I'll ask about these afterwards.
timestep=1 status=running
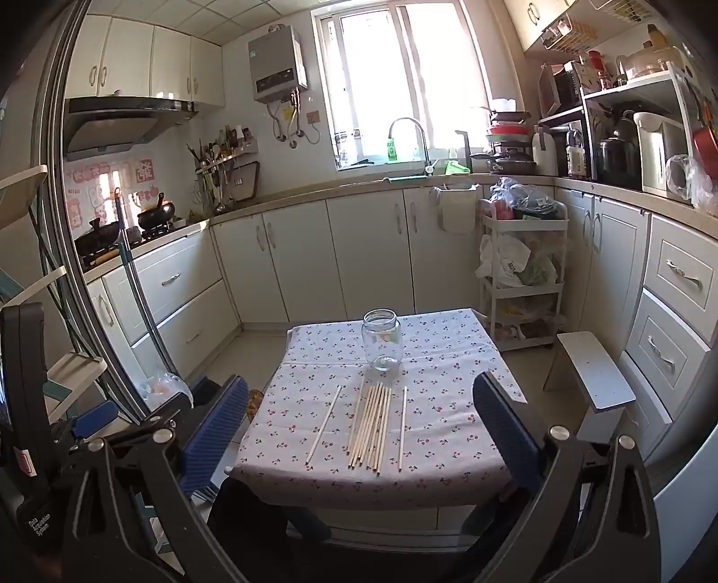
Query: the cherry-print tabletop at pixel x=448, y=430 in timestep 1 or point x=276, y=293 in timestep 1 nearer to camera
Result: The cherry-print tabletop at pixel x=448, y=430 in timestep 1
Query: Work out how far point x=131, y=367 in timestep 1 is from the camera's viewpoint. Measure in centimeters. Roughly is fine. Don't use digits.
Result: Eighty-seven centimetres
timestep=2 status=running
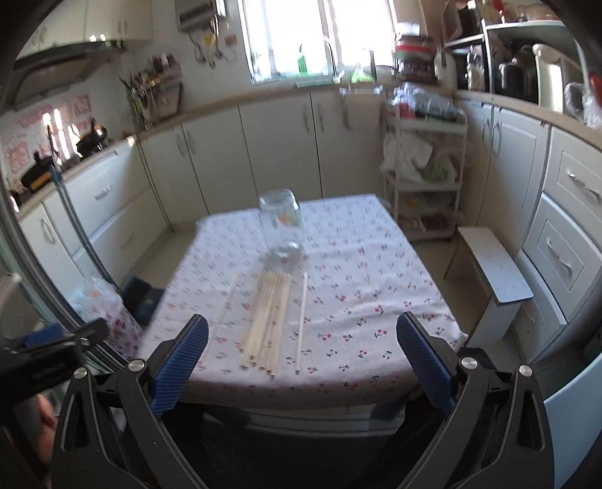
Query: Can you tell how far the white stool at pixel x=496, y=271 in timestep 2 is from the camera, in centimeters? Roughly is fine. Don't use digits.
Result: Fifty-five centimetres
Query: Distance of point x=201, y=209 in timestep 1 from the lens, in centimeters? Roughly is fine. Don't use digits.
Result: One hundred seventy-nine centimetres
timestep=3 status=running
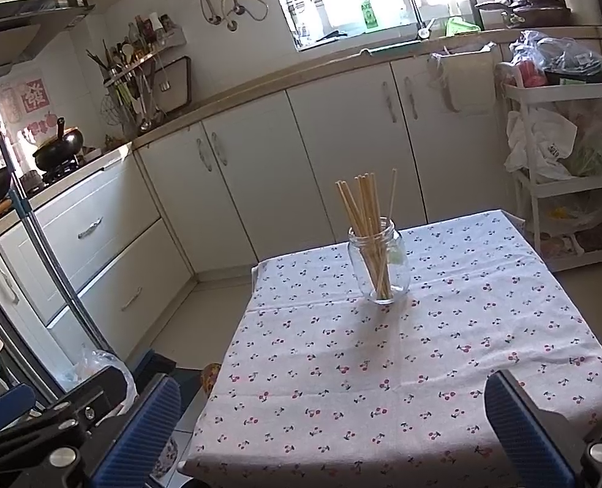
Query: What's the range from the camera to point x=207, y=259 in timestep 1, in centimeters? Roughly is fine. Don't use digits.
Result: One hundred forty-three centimetres
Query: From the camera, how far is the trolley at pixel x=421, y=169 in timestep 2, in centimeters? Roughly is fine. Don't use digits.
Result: Eighty-six centimetres
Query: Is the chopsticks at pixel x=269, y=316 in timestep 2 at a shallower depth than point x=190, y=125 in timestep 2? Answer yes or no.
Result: Yes
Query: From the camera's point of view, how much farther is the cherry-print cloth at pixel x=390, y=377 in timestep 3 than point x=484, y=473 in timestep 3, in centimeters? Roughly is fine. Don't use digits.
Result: Thirteen centimetres
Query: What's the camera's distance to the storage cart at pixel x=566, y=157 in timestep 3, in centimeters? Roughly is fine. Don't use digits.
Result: Eighty-one centimetres
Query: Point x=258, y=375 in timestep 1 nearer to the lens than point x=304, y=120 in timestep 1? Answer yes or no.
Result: Yes
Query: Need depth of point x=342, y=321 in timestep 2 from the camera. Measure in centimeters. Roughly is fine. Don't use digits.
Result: Thirty-three centimetres
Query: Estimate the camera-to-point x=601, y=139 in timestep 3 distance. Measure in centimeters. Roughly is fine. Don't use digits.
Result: Seventy-nine centimetres
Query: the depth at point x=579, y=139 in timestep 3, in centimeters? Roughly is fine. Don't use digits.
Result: Eighty-two centimetres
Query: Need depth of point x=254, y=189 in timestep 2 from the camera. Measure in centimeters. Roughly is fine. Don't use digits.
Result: One hundred twenty-nine centimetres
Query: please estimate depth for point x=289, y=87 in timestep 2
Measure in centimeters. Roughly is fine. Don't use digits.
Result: Ninety-one centimetres
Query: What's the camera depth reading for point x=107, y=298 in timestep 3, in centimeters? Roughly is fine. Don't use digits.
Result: One hundred thirty centimetres
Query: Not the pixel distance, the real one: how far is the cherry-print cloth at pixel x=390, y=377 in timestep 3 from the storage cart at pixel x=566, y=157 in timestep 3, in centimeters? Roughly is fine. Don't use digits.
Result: Eighty-two centimetres
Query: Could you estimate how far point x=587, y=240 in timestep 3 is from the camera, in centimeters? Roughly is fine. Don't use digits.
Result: Ninety-seven centimetres
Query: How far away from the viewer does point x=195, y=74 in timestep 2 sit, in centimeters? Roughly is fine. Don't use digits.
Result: One hundred twenty-four centimetres
